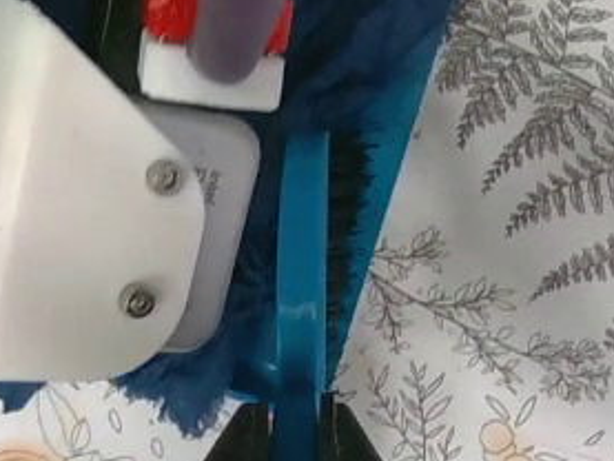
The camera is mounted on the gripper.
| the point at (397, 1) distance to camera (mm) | 191 |
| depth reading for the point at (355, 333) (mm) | 238 |
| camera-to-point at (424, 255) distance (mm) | 230 |
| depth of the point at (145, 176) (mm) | 132 |
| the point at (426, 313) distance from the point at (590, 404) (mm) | 49 |
